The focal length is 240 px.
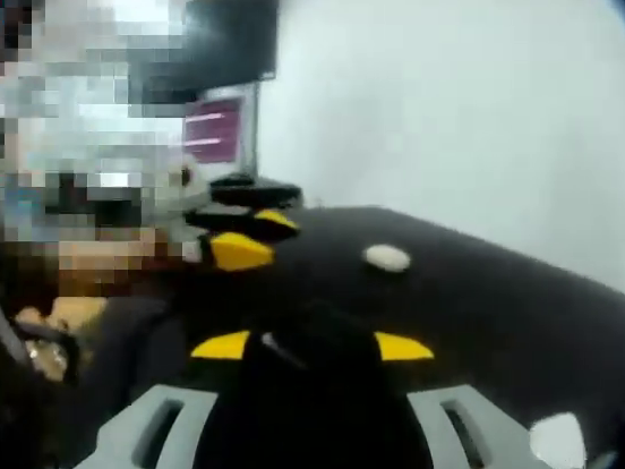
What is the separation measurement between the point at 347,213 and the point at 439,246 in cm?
31.1

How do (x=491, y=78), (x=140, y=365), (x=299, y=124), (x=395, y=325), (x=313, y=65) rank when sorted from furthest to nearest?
(x=299, y=124) → (x=313, y=65) → (x=491, y=78) → (x=395, y=325) → (x=140, y=365)

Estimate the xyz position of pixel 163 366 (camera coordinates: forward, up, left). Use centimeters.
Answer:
(13.3, -9.9, 11.0)

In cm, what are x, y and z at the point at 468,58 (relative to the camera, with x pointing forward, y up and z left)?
(36.0, 41.2, -37.0)

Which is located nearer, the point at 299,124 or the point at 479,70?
the point at 479,70

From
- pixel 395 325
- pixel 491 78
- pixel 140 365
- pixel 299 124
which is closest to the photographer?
pixel 140 365

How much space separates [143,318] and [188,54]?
2.427 ft

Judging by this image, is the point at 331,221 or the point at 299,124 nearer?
the point at 331,221

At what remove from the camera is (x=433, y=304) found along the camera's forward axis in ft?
0.742

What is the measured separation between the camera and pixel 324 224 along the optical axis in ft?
1.787

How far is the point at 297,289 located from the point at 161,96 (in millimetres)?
775

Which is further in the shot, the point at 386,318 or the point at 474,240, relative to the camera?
the point at 474,240

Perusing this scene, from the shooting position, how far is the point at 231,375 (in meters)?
0.065

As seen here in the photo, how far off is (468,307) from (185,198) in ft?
1.076

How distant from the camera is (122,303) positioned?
0.643 ft

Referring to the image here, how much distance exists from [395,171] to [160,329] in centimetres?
71.6

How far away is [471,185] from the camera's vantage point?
0.466 m

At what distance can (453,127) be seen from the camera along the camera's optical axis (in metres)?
0.472

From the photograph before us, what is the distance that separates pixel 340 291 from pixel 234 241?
13.5cm

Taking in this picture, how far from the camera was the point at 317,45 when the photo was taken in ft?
3.050

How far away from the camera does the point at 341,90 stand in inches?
33.60

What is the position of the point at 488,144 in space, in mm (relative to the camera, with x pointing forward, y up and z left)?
(398, 195, -391)

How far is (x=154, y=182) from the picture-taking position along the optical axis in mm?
201
